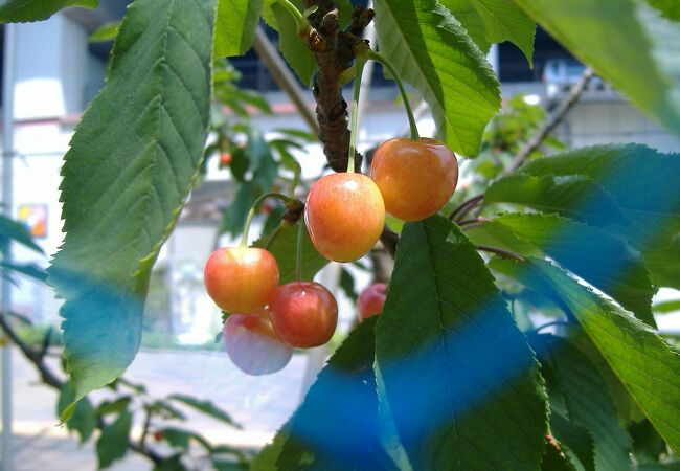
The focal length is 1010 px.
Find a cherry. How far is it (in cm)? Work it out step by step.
Location: (414, 176)
Endpoints: (372, 161), (453, 189)
Apparent size = √((453 - 372)² + (189 - 161)²) = 86 px
Real size ≈ 2.2 cm
Distance from the camera = focal length · real size / apparent size = 1010 · 2.2 / 86 = 25.8 cm
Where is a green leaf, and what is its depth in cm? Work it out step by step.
Location: (588, 258)
Endpoints: (502, 216), (653, 295)
Apparent size = √((653 - 502)² + (295 - 216)²) = 170 px
Real size ≈ 5.2 cm
Distance from the camera = focal length · real size / apparent size = 1010 · 5.2 / 170 = 30.9 cm
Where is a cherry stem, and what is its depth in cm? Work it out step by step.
Location: (355, 112)
Endpoints: (349, 173), (360, 55)
Apparent size = √((360 - 349)² + (173 - 55)²) = 119 px
Real size ≈ 3.3 cm
Distance from the camera = focal length · real size / apparent size = 1010 · 3.3 / 119 = 28.0 cm
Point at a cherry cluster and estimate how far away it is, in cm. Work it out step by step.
Location: (336, 241)
Endpoints: (227, 345), (443, 144)
Apparent size = √((443 - 227)² + (345 - 144)²) = 295 px
Real size ≈ 8.2 cm
Distance from the camera = focal length · real size / apparent size = 1010 · 8.2 / 295 = 28.1 cm
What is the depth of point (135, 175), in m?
0.230
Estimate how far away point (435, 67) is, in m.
0.300
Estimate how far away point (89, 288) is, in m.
0.232
